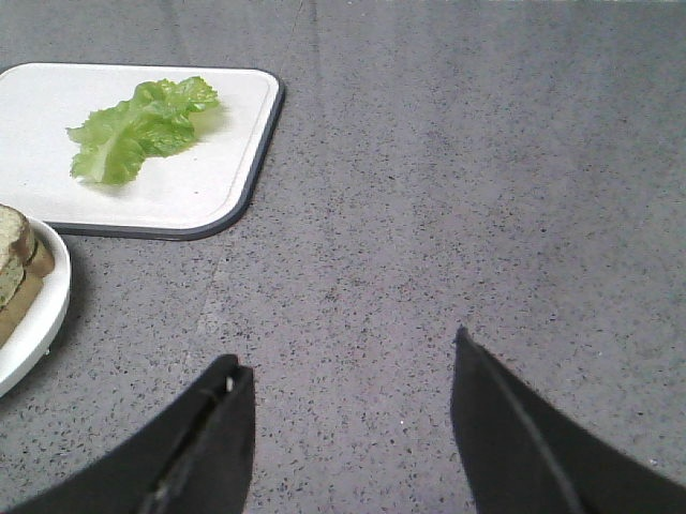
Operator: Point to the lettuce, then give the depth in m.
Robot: <139, 129>, 0.46 meters
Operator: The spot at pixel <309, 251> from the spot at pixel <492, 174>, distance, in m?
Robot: About 0.17 meters, straight-line.
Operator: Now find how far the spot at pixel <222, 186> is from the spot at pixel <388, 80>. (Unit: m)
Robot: Roughly 0.22 meters.
